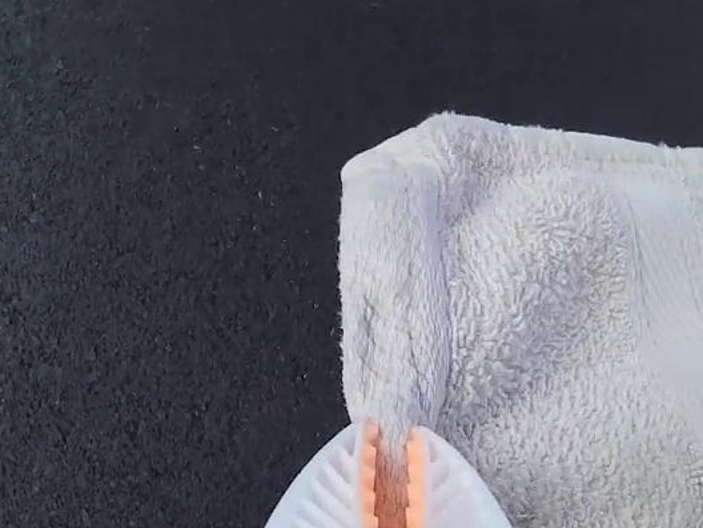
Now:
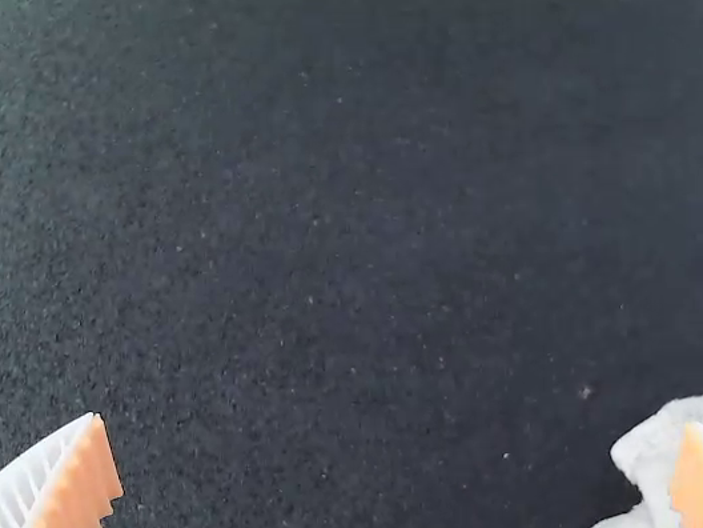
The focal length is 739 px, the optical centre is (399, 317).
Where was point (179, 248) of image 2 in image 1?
[36, 490]
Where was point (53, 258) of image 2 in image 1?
out of view
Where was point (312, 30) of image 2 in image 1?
[212, 51]
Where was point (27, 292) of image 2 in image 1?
out of view
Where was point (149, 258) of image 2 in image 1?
[0, 504]
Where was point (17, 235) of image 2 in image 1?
out of view
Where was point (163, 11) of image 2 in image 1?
out of view
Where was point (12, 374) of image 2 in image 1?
out of view
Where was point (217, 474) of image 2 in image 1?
out of view
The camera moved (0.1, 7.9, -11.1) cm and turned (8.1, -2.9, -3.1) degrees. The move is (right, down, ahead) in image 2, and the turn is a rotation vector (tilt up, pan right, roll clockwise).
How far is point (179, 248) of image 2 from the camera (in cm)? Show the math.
Match in image 1: (36, 490)
Lens distortion: too large to triangulate
Depth ~ 25.1 cm
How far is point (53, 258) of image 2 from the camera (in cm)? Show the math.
Match in image 1: out of view, so can't triangulate
Depth ~ 24.7 cm
